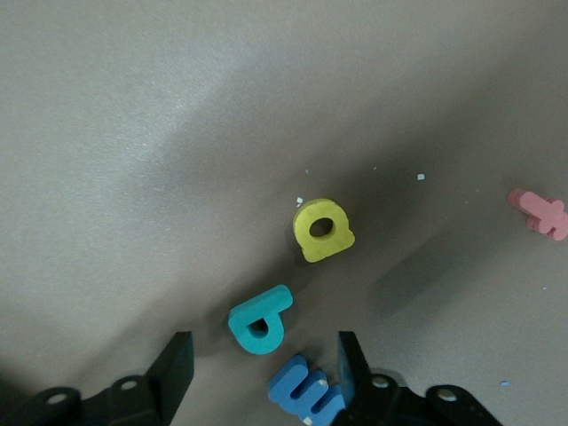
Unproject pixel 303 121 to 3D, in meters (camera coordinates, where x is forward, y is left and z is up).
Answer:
(0.148, -0.007, 0.041)

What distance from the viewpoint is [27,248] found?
0.144 m

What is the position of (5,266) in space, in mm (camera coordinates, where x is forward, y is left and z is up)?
(145, 119, -21)

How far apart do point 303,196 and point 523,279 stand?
12.3 cm

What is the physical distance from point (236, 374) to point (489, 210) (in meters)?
0.146

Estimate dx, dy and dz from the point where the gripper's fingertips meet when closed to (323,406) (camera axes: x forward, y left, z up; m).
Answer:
(0.006, -0.029, -0.032)

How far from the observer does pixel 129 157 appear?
0.468ft

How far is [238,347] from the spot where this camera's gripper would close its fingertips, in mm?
13

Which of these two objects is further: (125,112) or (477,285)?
(477,285)

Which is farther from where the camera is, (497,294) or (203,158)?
(497,294)

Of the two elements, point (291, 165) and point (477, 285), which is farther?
point (477, 285)

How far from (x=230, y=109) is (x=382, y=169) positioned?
7.2 cm

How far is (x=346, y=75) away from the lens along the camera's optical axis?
0.481 ft

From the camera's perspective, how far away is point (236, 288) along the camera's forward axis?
0.158 m

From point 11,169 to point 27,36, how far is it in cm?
5.2

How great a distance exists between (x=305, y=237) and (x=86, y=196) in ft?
0.310

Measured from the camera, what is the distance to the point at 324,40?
14.3cm

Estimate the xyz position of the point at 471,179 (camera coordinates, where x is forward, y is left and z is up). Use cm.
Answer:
(16.2, -8.8, 1.8)

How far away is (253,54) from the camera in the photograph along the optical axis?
0.141 metres

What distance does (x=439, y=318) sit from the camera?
0.173m

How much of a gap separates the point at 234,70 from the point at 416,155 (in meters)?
0.089

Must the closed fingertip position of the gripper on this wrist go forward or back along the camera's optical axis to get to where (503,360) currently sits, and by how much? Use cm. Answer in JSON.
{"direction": "forward", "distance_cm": 1.9}

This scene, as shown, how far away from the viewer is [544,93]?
158 millimetres

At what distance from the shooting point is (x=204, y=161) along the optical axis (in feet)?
0.480

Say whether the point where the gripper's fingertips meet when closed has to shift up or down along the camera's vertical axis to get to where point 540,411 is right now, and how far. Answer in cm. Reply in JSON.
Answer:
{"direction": "down", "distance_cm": 4.7}
